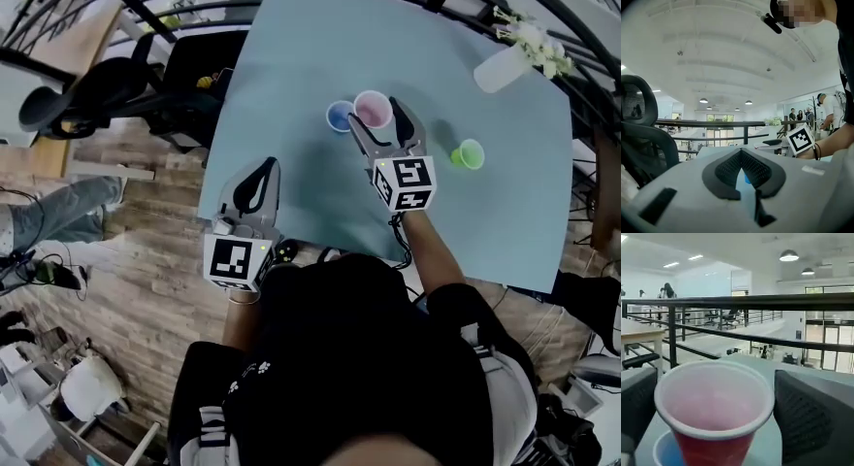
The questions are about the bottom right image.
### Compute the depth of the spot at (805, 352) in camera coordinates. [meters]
roughly 7.61 metres

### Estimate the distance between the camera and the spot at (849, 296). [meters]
roughly 0.57 metres

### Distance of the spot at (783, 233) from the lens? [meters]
roughly 4.46 metres

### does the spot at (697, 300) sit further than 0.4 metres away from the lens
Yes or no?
yes

